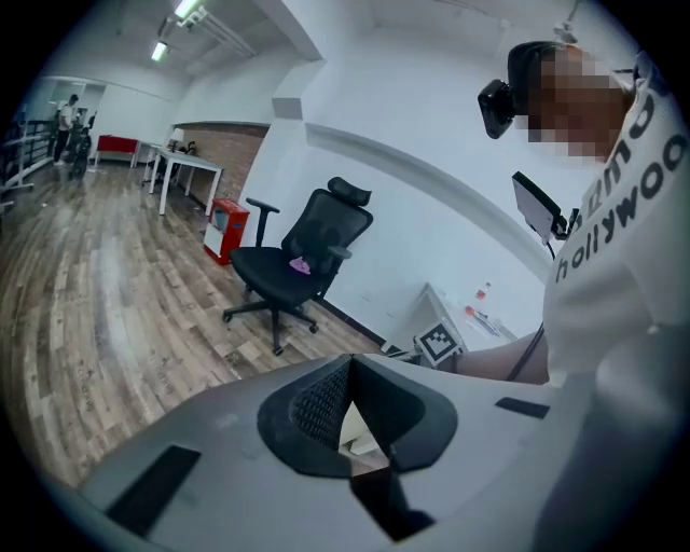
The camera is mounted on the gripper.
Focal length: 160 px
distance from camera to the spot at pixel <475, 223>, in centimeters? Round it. Approximately 104cm
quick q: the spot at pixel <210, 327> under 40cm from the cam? Nope
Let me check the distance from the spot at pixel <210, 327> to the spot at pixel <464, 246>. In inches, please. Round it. Approximately 72in
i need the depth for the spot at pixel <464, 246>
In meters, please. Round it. Approximately 1.10m
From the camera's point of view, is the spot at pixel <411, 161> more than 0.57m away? Yep
